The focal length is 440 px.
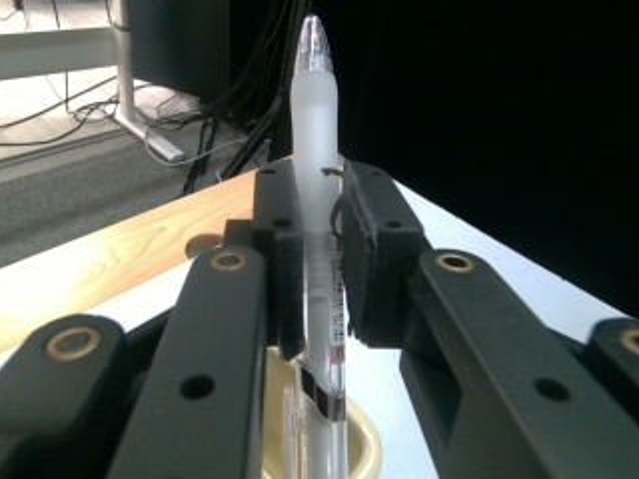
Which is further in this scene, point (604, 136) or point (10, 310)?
point (604, 136)

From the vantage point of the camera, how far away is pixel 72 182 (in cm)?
144.6

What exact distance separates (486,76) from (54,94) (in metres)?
1.833

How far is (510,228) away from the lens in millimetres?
1084

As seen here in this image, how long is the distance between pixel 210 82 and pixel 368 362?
5.601 feet

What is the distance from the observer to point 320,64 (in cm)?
10.7

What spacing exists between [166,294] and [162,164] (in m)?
1.450

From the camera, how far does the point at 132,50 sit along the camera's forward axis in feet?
5.934

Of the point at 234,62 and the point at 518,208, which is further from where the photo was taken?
the point at 234,62

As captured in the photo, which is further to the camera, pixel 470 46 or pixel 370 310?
pixel 470 46

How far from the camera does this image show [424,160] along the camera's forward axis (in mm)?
1199

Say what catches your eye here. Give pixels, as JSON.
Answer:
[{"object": "frosted clear plastic pen", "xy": [316, 200]}]

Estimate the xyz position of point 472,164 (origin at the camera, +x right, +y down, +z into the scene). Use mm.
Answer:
(376, -186, 1103)

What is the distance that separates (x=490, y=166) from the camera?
3.516 feet

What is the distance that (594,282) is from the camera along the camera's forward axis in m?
0.997

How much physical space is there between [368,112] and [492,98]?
1.221 feet

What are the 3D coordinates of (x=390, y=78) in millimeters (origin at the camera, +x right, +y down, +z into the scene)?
(191, -438, 1197)

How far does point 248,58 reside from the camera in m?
1.653
